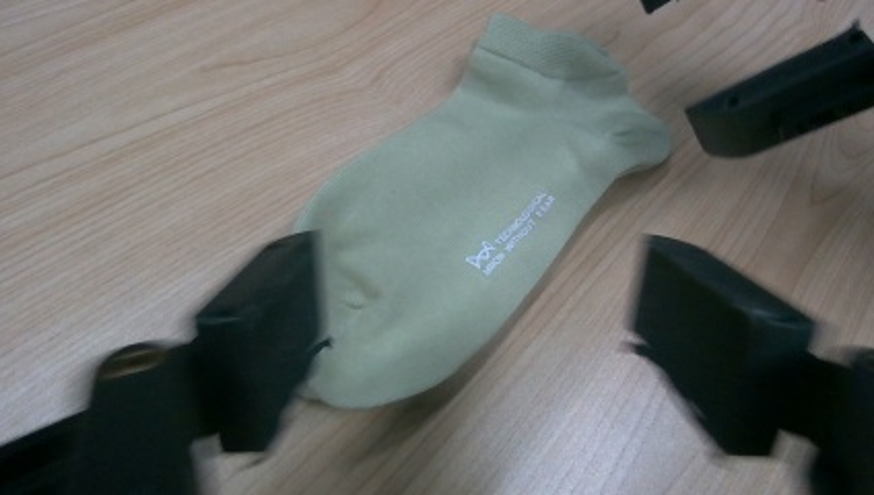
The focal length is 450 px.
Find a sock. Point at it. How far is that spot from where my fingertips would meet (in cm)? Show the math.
Where the fingertips would meet: at (475, 277), depth ≈ 11.4 cm
Sock: at (464, 238), depth ≈ 17.1 cm
Ahead = object depth − fingertip depth = 17.1 − 11.4 = 5.7 cm
Right of the fingertips ≈ 0.1 cm
Down from the fingertips ≈ -1.1 cm
Straight-line distance = √(ahead² + right² + down²) = √(5.7² + 0.1² + (-1.1)²) = 5.8 cm
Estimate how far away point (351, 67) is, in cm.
20.3
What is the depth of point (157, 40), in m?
0.194
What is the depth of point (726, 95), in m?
0.126
